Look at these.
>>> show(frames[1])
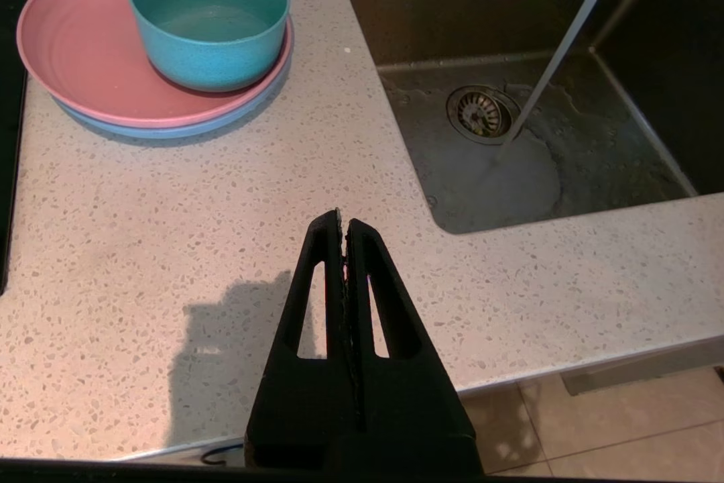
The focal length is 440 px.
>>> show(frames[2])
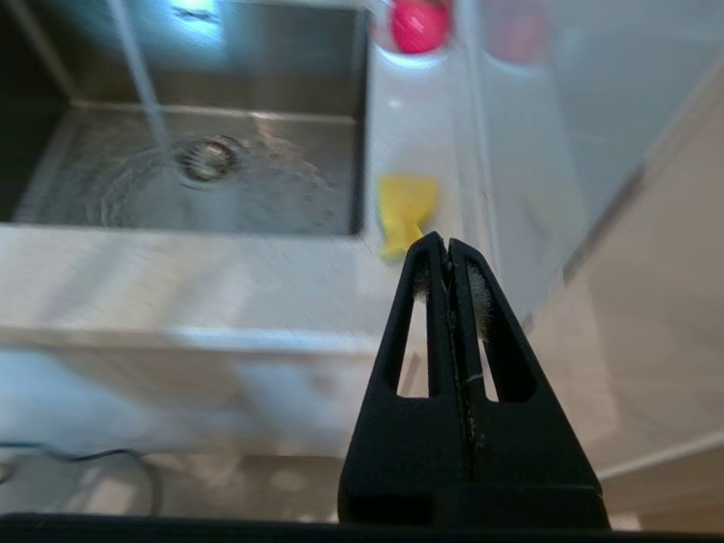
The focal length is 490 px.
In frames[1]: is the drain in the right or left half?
right

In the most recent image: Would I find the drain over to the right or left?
left

